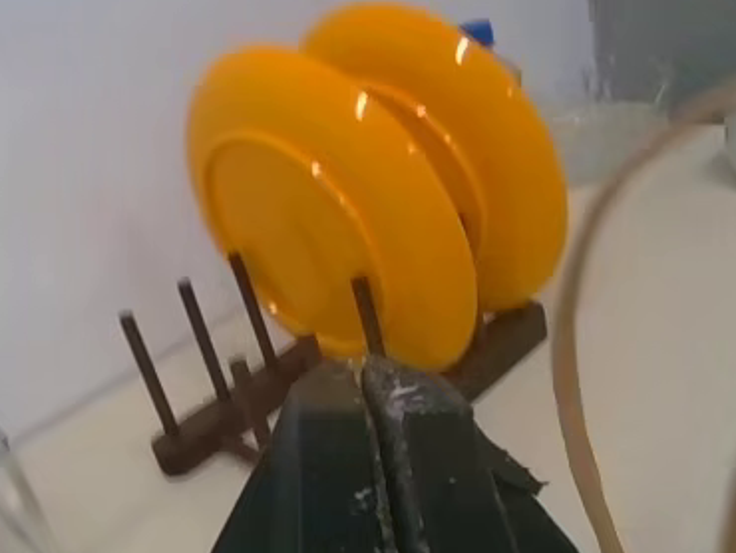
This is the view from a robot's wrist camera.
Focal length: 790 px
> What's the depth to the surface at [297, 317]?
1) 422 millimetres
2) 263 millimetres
1
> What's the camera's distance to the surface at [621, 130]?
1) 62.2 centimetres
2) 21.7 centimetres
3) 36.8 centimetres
1
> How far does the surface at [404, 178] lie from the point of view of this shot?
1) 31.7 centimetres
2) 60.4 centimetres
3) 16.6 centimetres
1
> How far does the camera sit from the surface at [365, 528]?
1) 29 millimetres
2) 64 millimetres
2
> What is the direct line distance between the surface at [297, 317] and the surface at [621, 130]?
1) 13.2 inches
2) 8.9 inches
1
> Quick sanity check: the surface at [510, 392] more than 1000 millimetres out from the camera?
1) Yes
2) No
2
